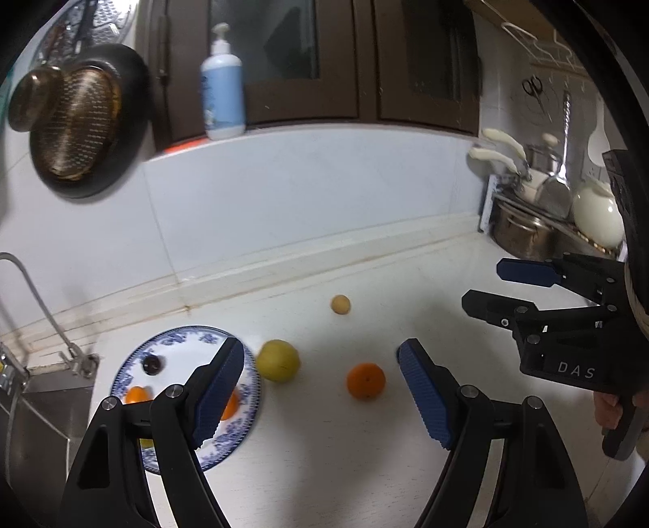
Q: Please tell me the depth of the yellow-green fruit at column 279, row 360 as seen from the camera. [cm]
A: 24.9cm
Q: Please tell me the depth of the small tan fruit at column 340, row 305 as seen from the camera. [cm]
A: 34.9cm
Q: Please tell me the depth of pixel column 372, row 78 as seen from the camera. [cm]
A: 35.5cm
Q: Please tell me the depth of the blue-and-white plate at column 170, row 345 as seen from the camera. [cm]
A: 29.8cm
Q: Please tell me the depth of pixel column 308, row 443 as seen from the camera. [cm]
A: 20.5cm
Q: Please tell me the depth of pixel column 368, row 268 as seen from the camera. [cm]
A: 45.3cm
